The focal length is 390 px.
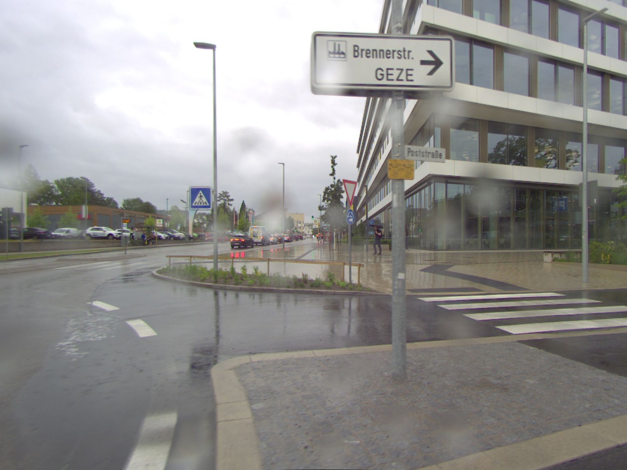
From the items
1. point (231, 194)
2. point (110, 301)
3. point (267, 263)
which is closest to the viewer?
point (110, 301)

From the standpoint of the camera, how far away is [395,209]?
159 inches

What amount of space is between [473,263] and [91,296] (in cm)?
1252

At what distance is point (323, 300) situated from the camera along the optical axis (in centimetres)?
1190

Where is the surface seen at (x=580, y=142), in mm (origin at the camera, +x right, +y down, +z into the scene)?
(8476, -2835, 11967)

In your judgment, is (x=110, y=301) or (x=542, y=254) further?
(x=542, y=254)

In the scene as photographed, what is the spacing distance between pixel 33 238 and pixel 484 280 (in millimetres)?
35796

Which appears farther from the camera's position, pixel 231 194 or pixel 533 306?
pixel 231 194

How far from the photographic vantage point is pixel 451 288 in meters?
9.67

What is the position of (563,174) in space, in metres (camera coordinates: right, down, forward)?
(20.18, -4.67, 30.39)

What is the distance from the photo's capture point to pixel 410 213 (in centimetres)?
412

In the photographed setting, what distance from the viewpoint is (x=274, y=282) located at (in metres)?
10.5

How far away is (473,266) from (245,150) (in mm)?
9300

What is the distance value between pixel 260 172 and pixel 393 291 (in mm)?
11299

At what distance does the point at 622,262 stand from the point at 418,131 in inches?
614

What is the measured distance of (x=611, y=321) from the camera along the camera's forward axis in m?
6.13

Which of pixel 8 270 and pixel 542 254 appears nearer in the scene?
pixel 8 270

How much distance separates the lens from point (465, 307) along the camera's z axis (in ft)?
24.3

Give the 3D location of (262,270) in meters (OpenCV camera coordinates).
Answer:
(-1.64, 1.10, 12.58)

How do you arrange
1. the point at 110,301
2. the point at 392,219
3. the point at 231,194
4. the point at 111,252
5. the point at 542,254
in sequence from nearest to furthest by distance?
the point at 392,219
the point at 110,301
the point at 231,194
the point at 542,254
the point at 111,252

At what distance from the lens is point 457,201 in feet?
13.4

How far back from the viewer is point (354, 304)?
34.8ft

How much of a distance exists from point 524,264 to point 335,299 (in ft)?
26.1
